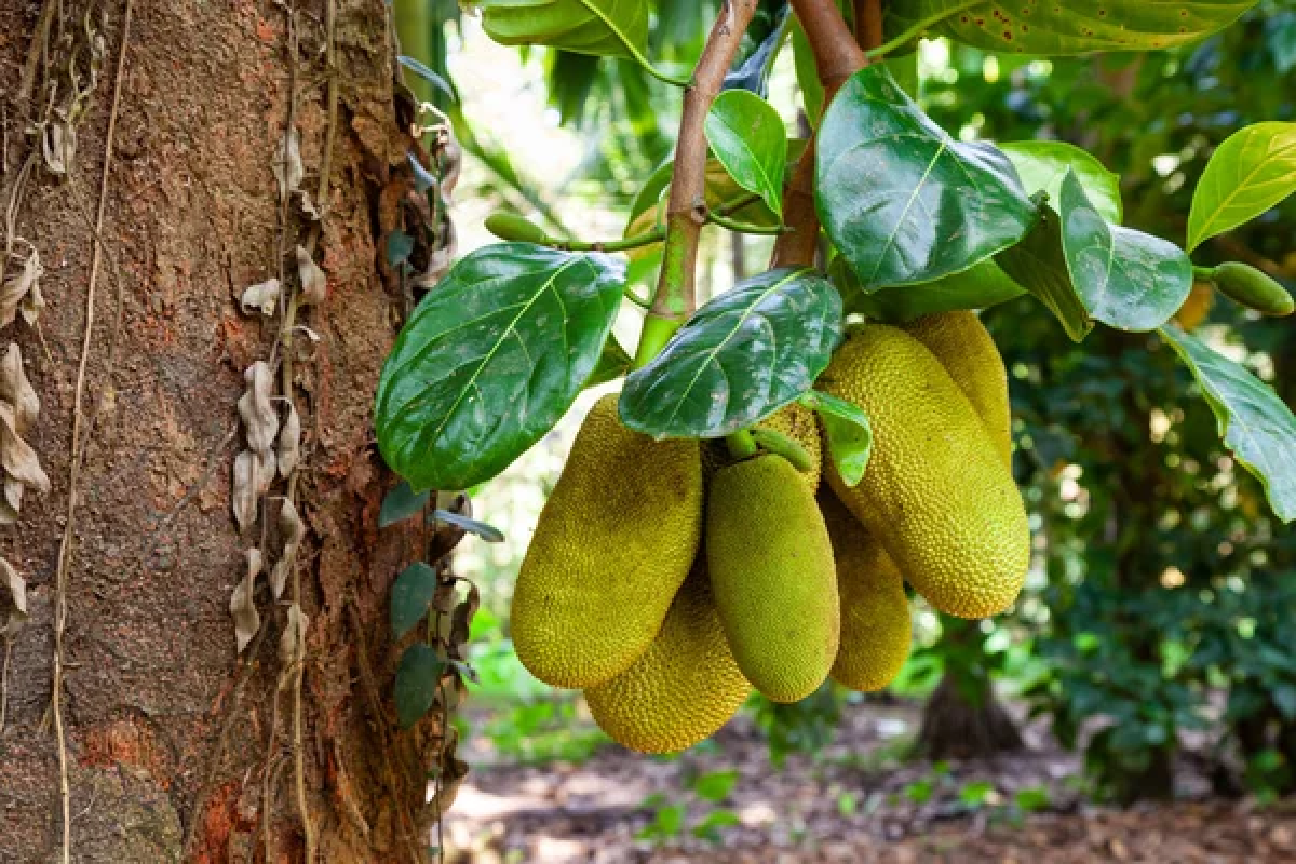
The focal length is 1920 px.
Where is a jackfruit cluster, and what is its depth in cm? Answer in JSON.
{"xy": [776, 543], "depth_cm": 166.4}
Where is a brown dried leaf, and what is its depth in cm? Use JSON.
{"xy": [247, 603], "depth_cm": 168.7}
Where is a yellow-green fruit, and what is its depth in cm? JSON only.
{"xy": [932, 476], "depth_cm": 175.1}
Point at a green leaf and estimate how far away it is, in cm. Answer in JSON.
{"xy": [493, 361], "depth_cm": 160.0}
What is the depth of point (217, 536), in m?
1.699
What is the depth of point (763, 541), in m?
1.667
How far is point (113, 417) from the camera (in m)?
1.657
